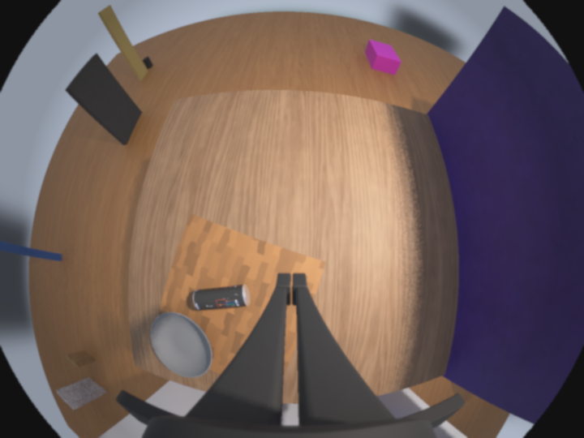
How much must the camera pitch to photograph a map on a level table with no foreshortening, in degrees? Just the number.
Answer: 13
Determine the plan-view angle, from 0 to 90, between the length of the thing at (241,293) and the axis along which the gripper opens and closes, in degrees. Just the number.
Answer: 11
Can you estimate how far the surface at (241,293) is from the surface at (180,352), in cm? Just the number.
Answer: 28.9
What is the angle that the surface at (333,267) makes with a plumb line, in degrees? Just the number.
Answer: 90
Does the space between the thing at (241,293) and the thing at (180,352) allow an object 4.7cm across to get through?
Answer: No
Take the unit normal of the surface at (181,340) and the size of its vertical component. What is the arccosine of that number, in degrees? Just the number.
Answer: 0
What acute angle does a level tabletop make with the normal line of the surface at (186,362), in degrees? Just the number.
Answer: 56
